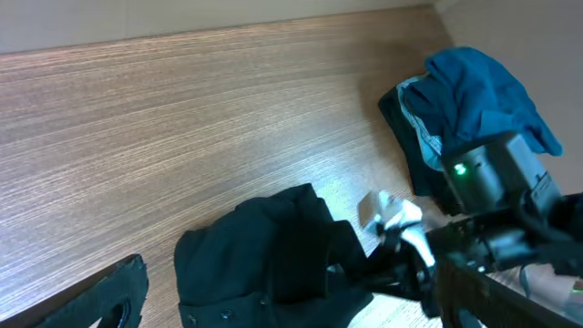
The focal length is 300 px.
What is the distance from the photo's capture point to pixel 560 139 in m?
0.690

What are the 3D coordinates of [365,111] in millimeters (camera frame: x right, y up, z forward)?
(136, 98, 545)

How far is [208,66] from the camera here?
16.59 inches

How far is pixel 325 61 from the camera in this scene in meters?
0.532

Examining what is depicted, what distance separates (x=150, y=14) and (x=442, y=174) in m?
0.530

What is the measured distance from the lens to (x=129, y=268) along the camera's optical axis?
3.36 inches

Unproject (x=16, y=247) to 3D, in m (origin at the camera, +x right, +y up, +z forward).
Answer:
(-0.261, -0.079, 0.278)

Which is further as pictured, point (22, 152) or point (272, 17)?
point (272, 17)

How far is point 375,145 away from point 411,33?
13.46 inches

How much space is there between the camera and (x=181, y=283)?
31.0 cm

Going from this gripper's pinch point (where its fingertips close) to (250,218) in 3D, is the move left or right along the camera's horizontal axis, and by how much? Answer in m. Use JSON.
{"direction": "left", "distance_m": 0.049}

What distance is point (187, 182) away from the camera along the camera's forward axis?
365 mm

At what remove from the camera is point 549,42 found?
2.143 ft

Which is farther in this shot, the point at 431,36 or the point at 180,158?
the point at 431,36

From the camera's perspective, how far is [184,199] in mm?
359

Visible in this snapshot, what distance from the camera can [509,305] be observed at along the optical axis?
0.208 feet

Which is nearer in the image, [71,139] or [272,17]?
[71,139]

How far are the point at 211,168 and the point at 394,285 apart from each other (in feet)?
0.855

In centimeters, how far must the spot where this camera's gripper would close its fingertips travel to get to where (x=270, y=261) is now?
27.4

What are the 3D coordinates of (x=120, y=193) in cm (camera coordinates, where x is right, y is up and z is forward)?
(-19.2, -3.2, 32.9)

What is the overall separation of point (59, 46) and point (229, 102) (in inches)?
8.04

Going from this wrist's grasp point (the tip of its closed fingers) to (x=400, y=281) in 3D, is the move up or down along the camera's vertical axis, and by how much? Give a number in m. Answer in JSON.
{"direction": "down", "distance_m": 0.089}

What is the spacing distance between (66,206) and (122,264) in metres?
0.289

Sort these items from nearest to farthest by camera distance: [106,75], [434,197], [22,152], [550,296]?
[22,152]
[106,75]
[434,197]
[550,296]

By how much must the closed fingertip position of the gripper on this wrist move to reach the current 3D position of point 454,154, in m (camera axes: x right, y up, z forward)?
(0.154, 0.043, 0.183)

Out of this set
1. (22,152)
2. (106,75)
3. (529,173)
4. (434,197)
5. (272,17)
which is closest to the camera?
(529,173)

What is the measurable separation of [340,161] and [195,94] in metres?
0.243
